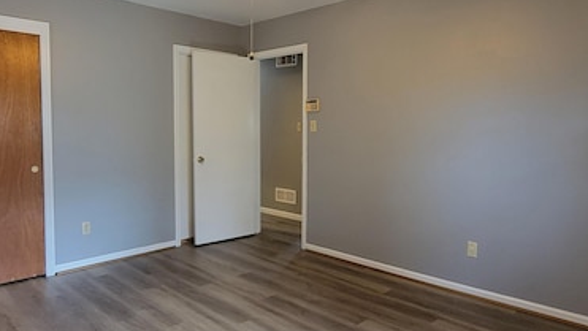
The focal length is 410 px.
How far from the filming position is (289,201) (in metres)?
5.73

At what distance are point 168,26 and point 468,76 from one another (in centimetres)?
278

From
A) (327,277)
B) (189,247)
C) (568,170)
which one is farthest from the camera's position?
(189,247)

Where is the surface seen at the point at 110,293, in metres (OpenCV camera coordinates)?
(-1.38, 0.96, 3.06)

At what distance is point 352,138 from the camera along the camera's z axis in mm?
3815

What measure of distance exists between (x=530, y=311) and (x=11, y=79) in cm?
412

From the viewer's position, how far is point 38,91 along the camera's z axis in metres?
3.19

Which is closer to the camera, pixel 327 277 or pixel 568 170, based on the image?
pixel 568 170

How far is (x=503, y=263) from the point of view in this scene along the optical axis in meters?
3.03

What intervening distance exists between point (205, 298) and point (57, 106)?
1.98 m

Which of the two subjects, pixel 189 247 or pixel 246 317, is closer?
pixel 246 317

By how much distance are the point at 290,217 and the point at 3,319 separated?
3.56 m

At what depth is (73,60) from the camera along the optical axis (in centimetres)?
338

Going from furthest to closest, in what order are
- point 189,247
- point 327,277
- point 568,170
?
1. point 189,247
2. point 327,277
3. point 568,170

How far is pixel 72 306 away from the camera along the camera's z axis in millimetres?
2836

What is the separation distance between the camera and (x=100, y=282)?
3263 mm

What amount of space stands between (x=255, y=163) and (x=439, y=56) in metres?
2.32

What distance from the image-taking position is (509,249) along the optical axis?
118 inches

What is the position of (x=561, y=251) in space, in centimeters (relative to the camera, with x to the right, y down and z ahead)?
(172, 55, 279)

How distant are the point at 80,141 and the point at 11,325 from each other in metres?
1.53

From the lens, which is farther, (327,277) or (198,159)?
(198,159)

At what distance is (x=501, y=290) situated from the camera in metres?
3.05

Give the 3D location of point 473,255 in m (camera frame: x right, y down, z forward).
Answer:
(1.31, 0.66, 3.17)
